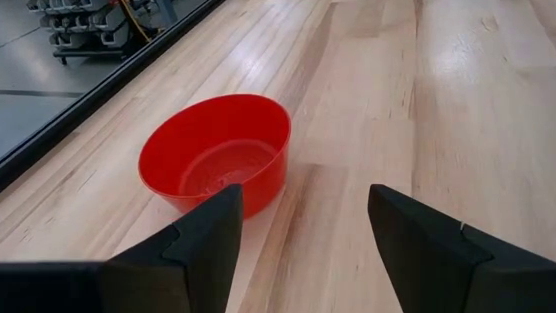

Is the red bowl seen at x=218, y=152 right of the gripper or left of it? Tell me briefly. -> I'm going with left.
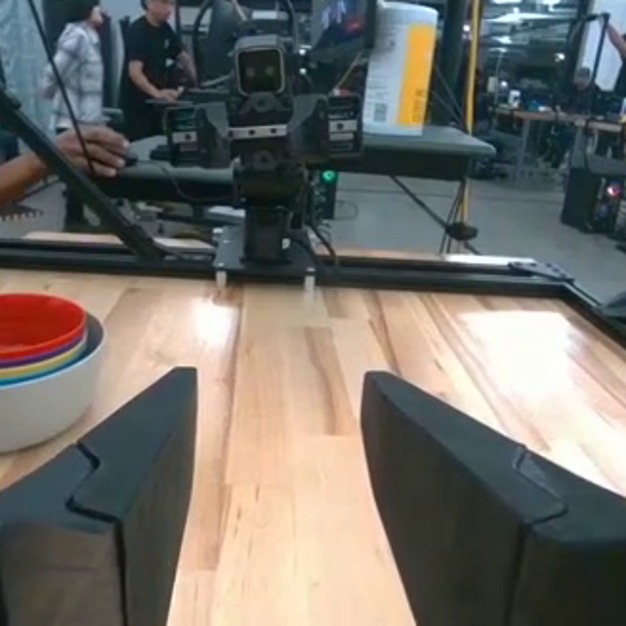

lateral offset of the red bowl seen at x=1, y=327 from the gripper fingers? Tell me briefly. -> Approximately 20.2 cm left.
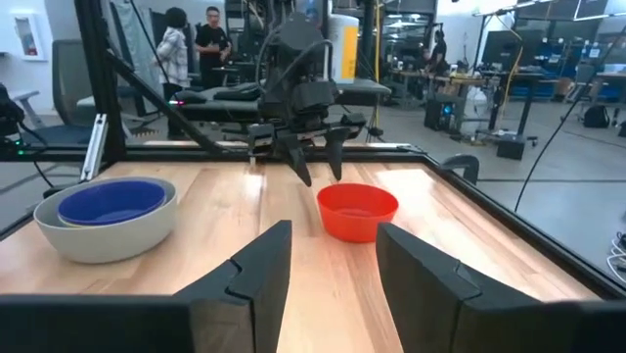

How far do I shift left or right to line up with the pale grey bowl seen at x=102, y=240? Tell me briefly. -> About 25.4 cm left, I think.
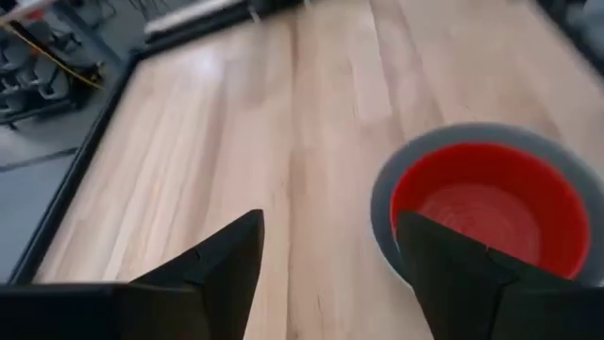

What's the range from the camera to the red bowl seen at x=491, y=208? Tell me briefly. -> 23.6 cm or so.
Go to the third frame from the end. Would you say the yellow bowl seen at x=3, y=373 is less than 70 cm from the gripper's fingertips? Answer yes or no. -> yes
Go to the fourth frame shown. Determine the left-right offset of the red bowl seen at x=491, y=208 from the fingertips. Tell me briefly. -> It's 13.5 cm right.
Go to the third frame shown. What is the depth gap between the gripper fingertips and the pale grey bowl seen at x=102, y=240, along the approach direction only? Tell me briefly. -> 22.5 cm along the approach axis.
